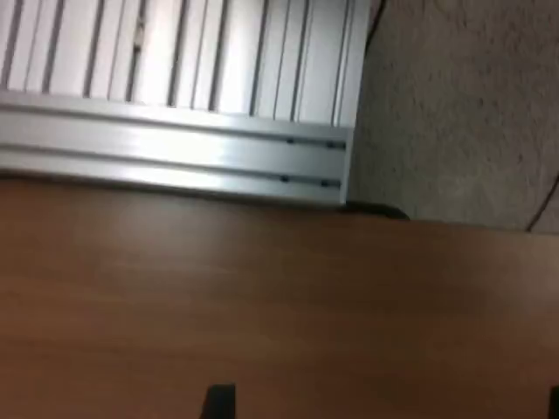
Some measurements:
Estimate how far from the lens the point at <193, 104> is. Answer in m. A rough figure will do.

About 0.39 m.

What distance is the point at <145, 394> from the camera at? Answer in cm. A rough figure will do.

Around 44 cm.

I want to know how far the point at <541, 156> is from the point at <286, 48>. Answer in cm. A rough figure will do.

roughly 106 cm

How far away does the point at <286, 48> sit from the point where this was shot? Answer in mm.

395 mm from the camera.

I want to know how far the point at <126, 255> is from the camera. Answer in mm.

Estimated at 445 mm.

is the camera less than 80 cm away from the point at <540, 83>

No

